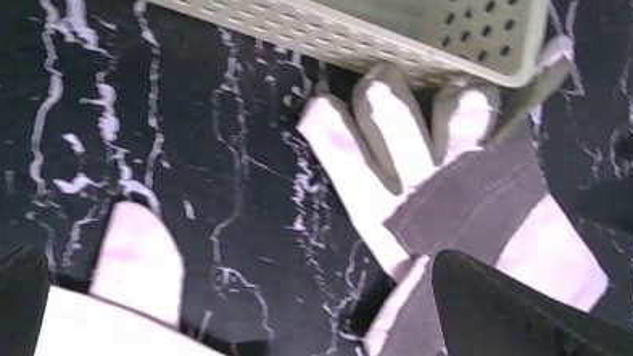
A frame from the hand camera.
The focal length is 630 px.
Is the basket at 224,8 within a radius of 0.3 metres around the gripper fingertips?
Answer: Yes.
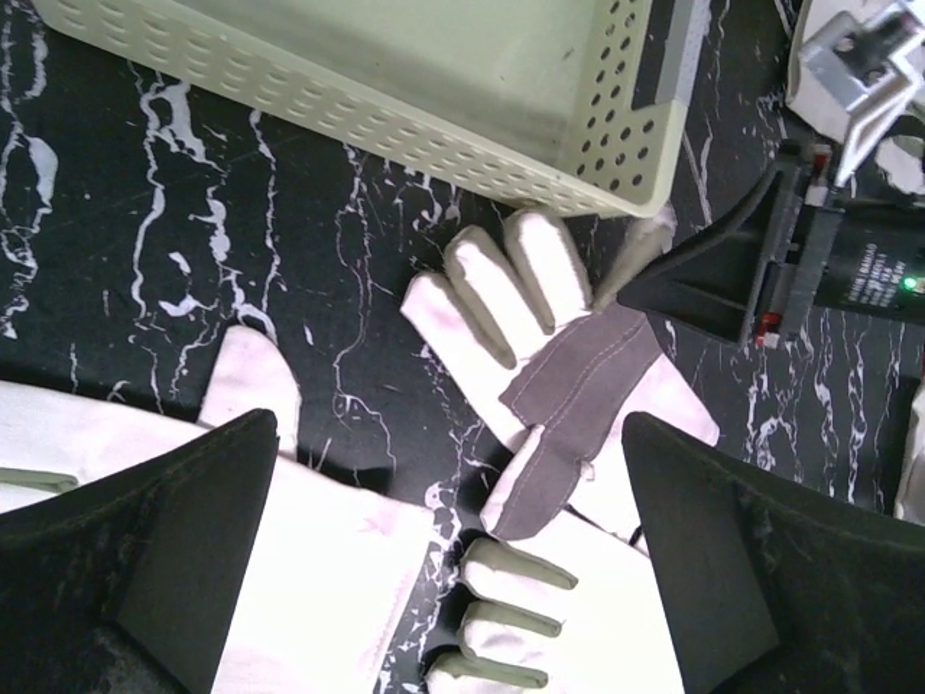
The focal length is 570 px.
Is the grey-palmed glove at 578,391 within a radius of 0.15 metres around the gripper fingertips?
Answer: No.
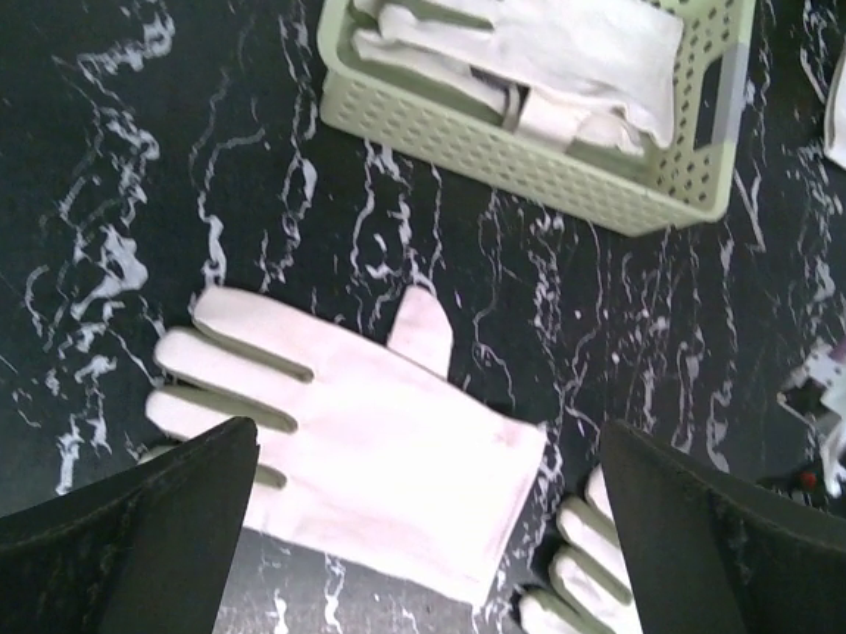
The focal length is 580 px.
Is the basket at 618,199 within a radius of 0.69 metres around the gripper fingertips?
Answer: Yes.
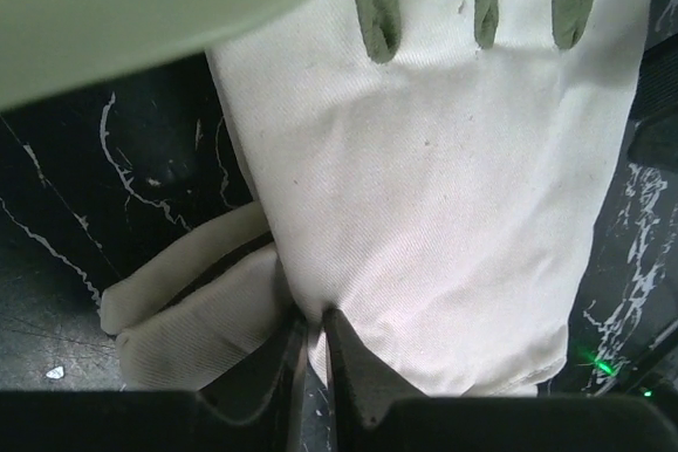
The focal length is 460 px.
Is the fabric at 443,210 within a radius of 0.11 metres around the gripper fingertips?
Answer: Yes.
